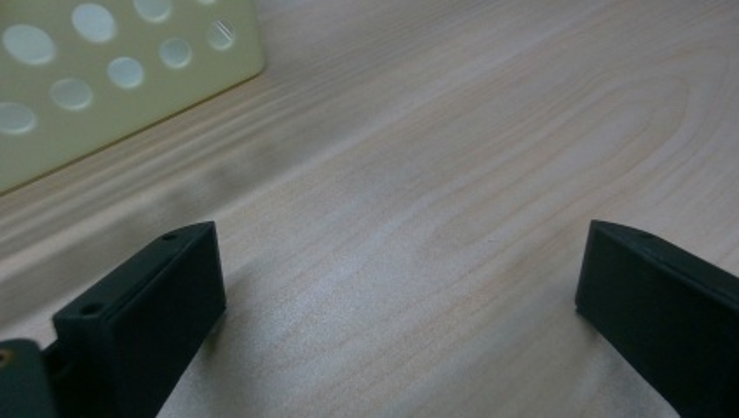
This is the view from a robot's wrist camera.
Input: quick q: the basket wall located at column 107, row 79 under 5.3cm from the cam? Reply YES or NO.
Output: NO
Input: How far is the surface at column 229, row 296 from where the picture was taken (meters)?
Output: roughly 0.098m
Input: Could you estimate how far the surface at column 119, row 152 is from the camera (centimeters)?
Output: roughly 12.2cm
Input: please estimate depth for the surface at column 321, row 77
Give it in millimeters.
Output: roughly 142mm
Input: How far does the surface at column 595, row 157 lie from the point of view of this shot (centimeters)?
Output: roughly 12.3cm
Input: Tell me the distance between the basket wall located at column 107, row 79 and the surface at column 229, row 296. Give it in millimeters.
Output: roughly 72mm
